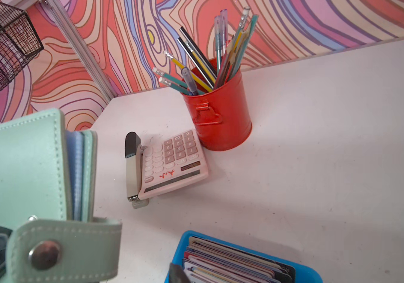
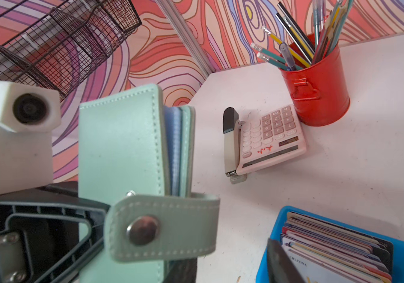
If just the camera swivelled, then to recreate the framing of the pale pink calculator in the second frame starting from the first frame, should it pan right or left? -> left
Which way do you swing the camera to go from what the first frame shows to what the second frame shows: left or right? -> left
